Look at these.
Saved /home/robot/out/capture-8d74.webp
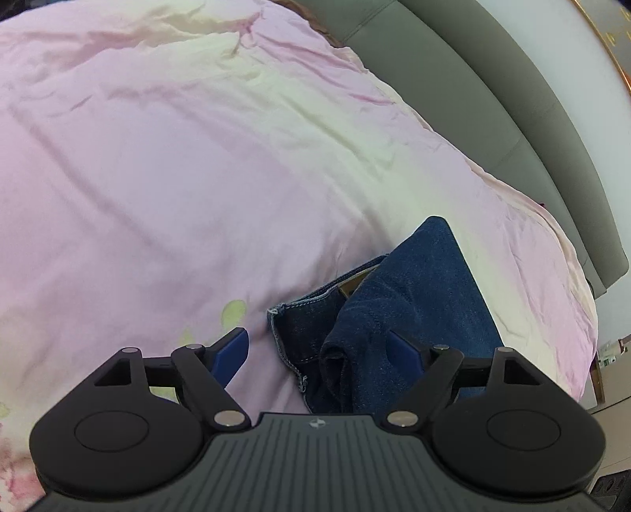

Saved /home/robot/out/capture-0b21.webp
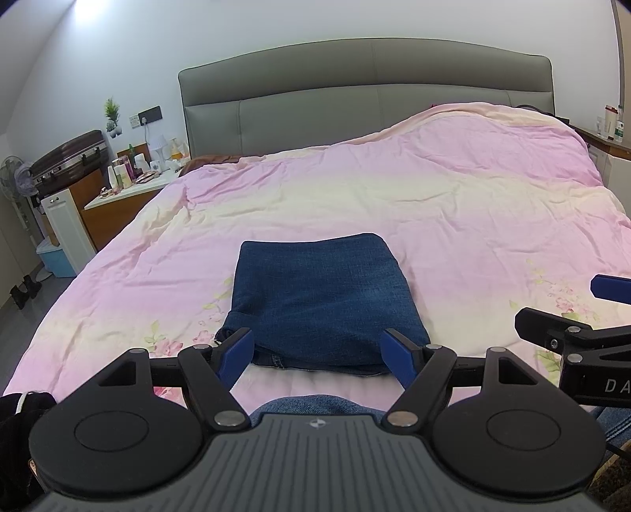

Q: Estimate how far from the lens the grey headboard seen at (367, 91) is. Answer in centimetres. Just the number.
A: 108.4
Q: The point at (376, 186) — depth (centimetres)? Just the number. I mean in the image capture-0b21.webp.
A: 73.7
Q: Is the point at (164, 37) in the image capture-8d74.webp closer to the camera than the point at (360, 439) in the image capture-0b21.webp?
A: no
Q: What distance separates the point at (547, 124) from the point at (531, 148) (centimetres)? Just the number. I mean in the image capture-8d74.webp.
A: 12.1
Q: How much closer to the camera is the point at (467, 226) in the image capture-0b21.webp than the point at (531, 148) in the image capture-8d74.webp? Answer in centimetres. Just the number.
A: 22.3
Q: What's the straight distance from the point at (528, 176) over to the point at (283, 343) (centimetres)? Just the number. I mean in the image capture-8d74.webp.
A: 103.5
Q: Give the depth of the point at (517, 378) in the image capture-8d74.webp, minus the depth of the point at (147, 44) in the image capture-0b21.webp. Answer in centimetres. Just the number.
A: -101.1
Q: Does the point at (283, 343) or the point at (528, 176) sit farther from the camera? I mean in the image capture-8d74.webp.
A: point at (528, 176)
